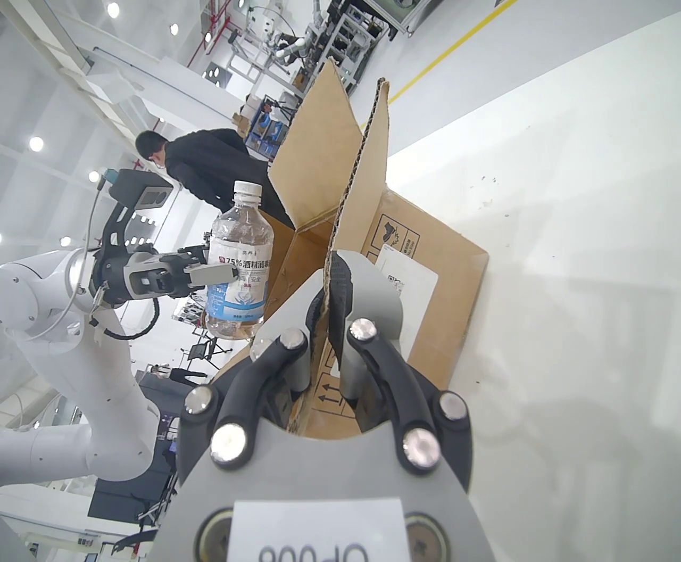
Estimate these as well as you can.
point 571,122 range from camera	24.9 cm
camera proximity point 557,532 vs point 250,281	Point 557,532
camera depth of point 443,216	38.4 cm
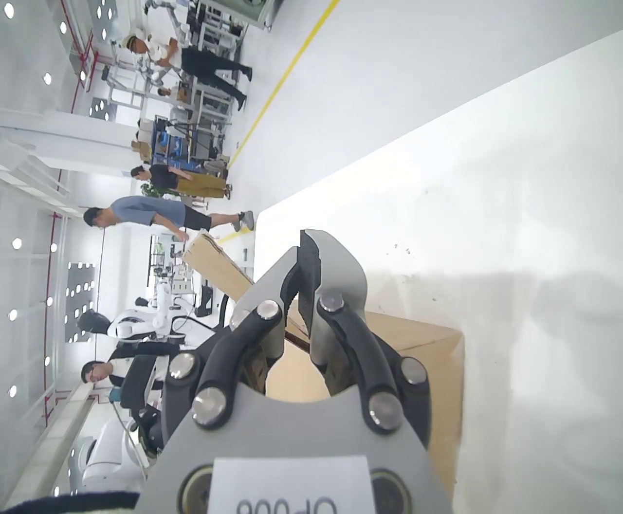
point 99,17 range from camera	423.4 cm
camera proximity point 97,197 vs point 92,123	Point 92,123
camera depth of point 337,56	152.0 cm
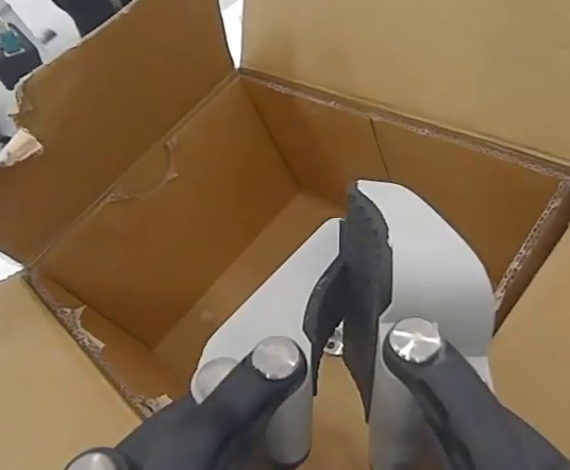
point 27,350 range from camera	31.1 cm
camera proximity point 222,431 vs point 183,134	Point 222,431
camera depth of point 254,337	9.4 cm
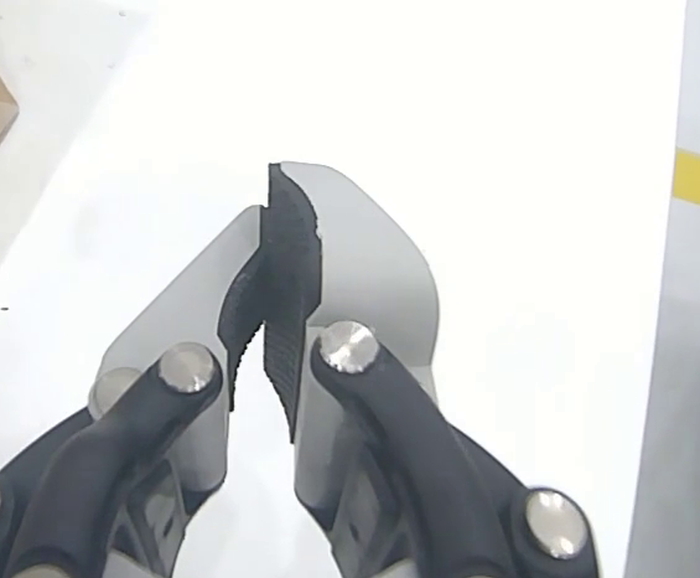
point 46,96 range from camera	31.0 cm
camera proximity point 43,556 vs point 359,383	Point 43,556
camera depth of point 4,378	26.0 cm
